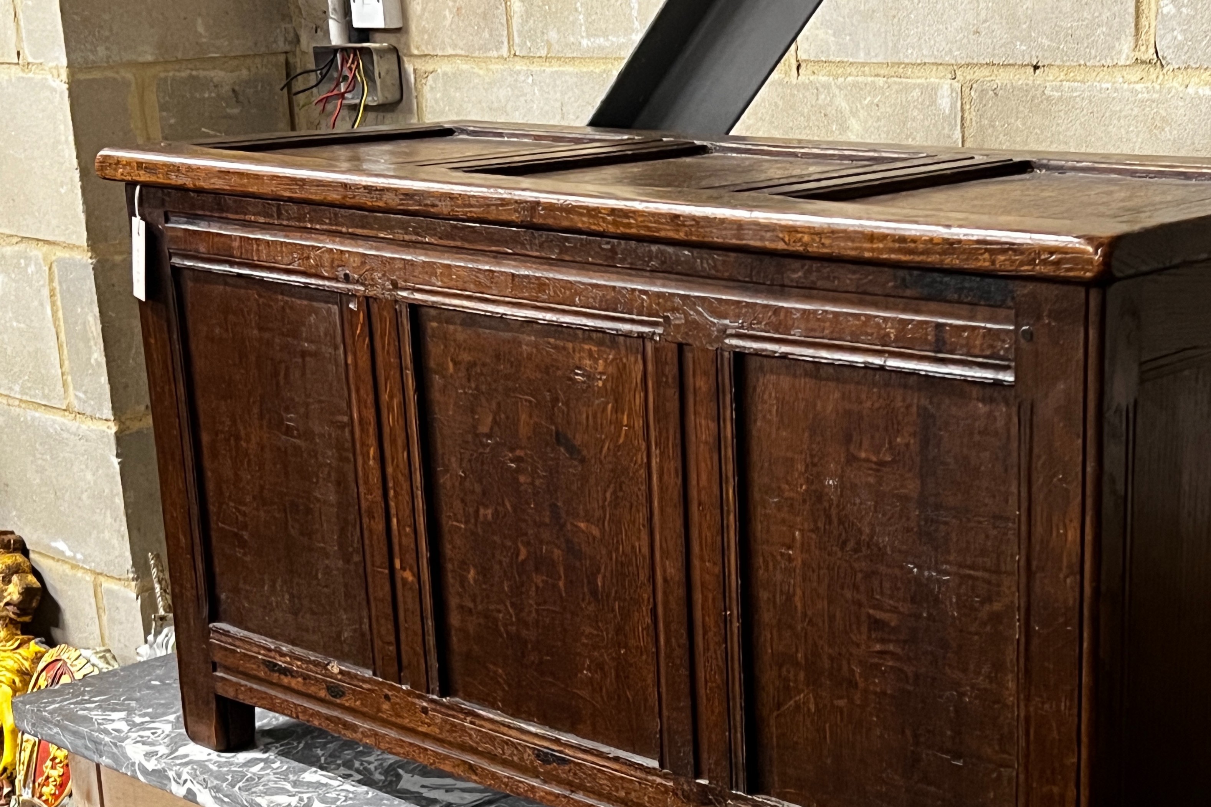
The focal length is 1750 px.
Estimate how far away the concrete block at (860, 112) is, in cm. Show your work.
Edge pixels: (748, 109), (961, 117)
True size ≈ 25.7 cm
Size in the image = sqrt((961 - 748)^2 + (117 - 109)^2) = 213 px
Distance from the camera = focal length * true size / size in the image = 1750 * 25.7 / 213 = 211.2 cm
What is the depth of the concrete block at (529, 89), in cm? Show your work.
Edge pixels: (422, 92), (602, 96)
True size ≈ 25.6 cm
Size in the image = sqrt((602 - 422)^2 + (96 - 92)^2) = 180 px
Distance from the camera = focal length * true size / size in the image = 1750 * 25.6 / 180 = 248.9 cm
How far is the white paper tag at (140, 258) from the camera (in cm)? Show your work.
Edge pixels: (139, 216), (139, 300)
True size ≈ 8.3 cm
Size in the image = 300 - 216 = 84 px
Distance from the camera = focal length * true size / size in the image = 1750 * 8.3 / 84 = 172.9 cm
